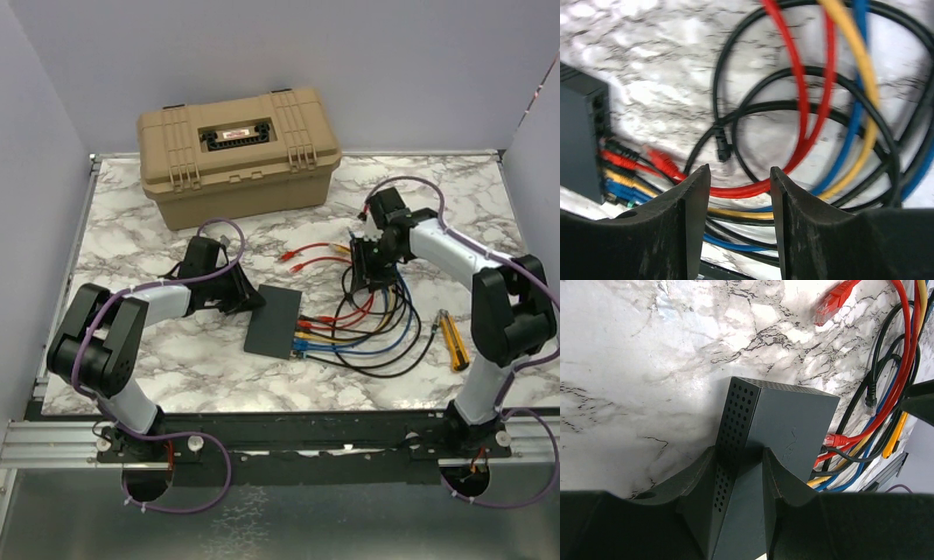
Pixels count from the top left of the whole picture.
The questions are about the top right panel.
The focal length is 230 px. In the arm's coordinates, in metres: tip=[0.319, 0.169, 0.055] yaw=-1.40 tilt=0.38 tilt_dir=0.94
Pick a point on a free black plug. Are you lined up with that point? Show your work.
Free black plug: at (724, 149)
Spot straight below the gripper: (755, 138)
Gap right in the image: about -0.021 m
Gap up in the image: about -0.002 m
Image right, in the arm's axes = (cos(yaw), sin(yaw)) = (cos(-1.40), sin(-1.40)) = (0.170, -0.985)
Image up, in the arm's axes = (-sin(yaw), cos(yaw)) = (0.985, 0.170)
Move = gap right * image right + gap up * image up = -0.021 * (0.170, -0.985) + (-0.002) * (0.985, 0.170) = (-0.006, 0.020) m
Goal = tip + move = (0.319, 0.169) + (-0.006, 0.020) = (0.313, 0.189) m
Distance to move = sqrt((-0.006)^2 + 0.020^2) = 0.021 m
Lined up (within 0.02 m)? 0.021 >= 0.02, so no
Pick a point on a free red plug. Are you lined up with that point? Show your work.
Free red plug: at (666, 164)
Spot straight below the gripper: (755, 138)
Gap right in the image: about -0.082 m
Gap up in the image: about -0.033 m
Image right, in the arm's axes = (cos(yaw), sin(yaw)) = (cos(-1.40), sin(-1.40)) = (0.170, -0.985)
Image up, in the arm's axes = (-sin(yaw), cos(yaw)) = (0.985, 0.170)
Move = gap right * image right + gap up * image up = -0.082 * (0.170, -0.985) + (-0.033) * (0.985, 0.170) = (-0.046, 0.075) m
Goal = tip + move = (0.319, 0.169) + (-0.046, 0.075) = (0.273, 0.244) m
Distance to move = sqrt((-0.046)^2 + 0.075^2) = 0.088 m
Lined up (within 0.02 m)? 0.088 >= 0.02, so no
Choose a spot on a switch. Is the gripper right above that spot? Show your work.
Switch: at (580, 140)
Spot straight below the gripper: (755, 138)
Gap right in the image: about -0.155 m
Gap up in the image: about -0.011 m
Image right, in the arm's axes = (cos(yaw), sin(yaw)) = (cos(-1.40), sin(-1.40)) = (0.170, -0.985)
Image up, in the arm's axes = (-sin(yaw), cos(yaw)) = (0.985, 0.170)
Move = gap right * image right + gap up * image up = -0.155 * (0.170, -0.985) + (-0.011) * (0.985, 0.170) = (-0.037, 0.151) m
Goal = tip + move = (0.319, 0.169) + (-0.037, 0.151) = (0.282, 0.320) m
Distance to move = sqrt((-0.037)^2 + 0.151^2) = 0.155 m
Lined up (within 0.02 m)? 0.155 >= 0.02, so no
